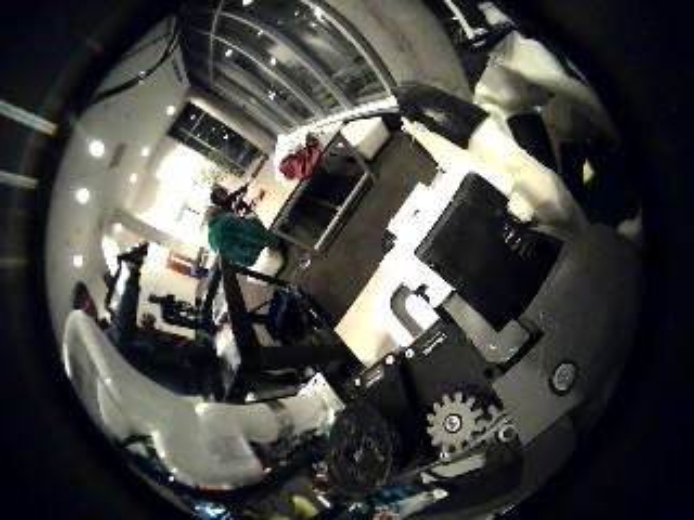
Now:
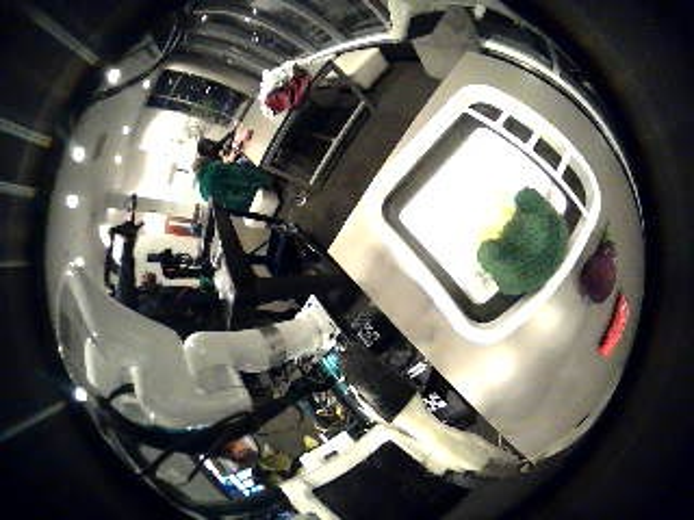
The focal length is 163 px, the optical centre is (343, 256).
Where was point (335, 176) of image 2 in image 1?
[338, 243]
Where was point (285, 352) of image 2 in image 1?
[292, 426]
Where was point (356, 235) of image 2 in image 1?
[362, 318]
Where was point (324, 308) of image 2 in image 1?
[330, 386]
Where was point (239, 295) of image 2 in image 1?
[244, 363]
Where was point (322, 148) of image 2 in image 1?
[327, 215]
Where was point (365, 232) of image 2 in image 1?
[371, 318]
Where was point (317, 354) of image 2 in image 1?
[321, 428]
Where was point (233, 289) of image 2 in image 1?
[238, 355]
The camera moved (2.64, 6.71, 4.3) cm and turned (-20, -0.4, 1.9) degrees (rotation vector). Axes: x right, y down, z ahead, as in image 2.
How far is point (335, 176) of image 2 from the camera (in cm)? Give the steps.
Same point in image 1: (338, 243)
Lens distortion: small
With the camera's turn undone = (338, 243) rotated by (20, 0.4, -1.9) degrees = (337, 182)
Shift in y = 182 - 176 = 6 px, too small to triangulate
Depth ≈ 139.1 cm
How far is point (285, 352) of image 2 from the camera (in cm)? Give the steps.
Same point in image 1: (292, 426)
Lens distortion: too large to triangulate
Depth ≈ 32.4 cm
